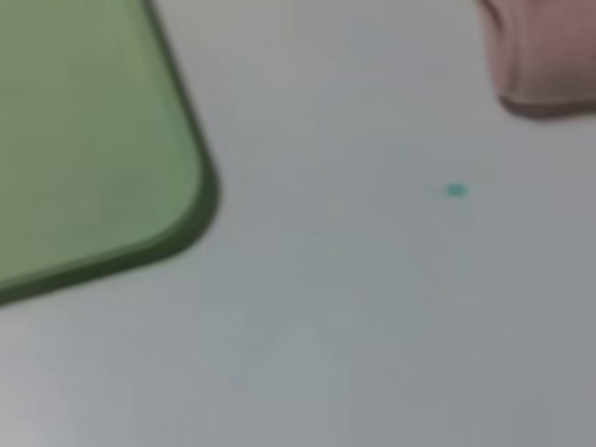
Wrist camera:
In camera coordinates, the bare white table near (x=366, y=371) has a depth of 0.358 metres.
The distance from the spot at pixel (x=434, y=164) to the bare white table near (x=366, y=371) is 0.097 metres.
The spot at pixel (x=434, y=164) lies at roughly 0.398 metres from the camera.
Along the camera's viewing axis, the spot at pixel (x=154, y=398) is 0.358 metres out.
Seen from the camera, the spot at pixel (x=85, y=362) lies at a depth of 0.367 metres.
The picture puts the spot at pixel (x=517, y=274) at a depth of 0.373 metres.
